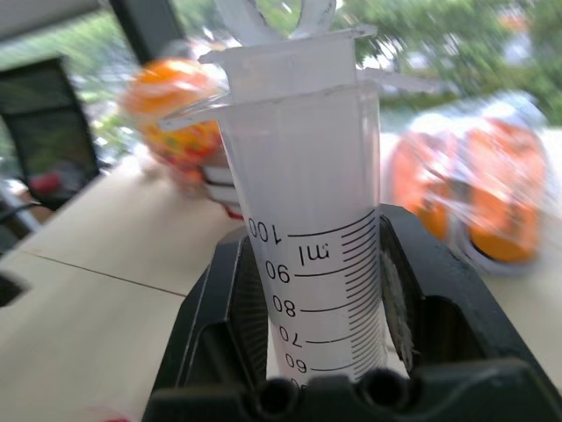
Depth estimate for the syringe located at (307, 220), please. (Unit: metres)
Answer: 0.070m
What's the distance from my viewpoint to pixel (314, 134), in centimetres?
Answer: 6.4cm
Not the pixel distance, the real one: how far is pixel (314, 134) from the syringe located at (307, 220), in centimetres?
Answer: 1.7cm
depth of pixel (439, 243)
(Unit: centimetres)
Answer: 6.8cm
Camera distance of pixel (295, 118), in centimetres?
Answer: 6.3cm
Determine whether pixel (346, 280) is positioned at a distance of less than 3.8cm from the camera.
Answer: no
